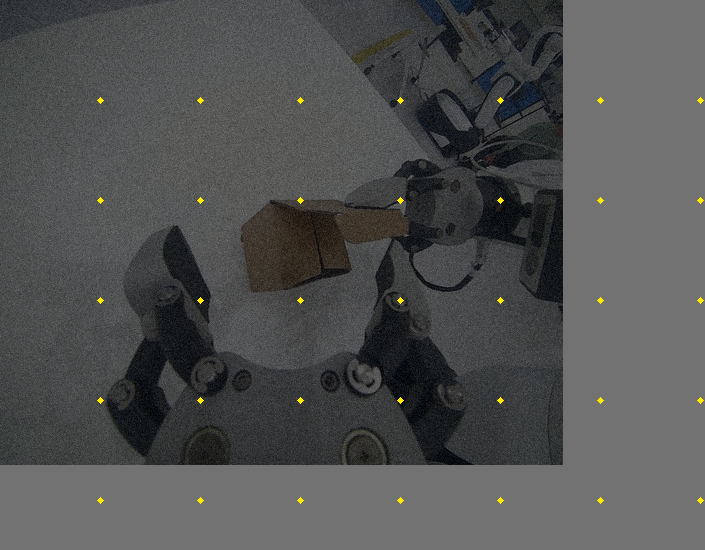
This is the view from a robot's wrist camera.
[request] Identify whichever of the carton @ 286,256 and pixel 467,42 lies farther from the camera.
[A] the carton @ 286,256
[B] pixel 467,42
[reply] B
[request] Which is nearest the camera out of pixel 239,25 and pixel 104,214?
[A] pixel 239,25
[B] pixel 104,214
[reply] B
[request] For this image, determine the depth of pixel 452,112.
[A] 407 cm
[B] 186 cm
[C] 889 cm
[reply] B
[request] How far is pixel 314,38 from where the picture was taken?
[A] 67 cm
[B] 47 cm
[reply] B
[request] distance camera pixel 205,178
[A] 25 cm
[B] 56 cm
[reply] A
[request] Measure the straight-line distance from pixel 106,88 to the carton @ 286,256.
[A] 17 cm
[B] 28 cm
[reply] B
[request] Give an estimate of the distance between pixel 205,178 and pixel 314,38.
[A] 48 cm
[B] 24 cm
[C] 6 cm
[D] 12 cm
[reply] A
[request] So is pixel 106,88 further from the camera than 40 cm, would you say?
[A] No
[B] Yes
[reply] A
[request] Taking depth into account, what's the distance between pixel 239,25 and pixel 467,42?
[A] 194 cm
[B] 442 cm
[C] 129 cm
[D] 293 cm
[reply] A
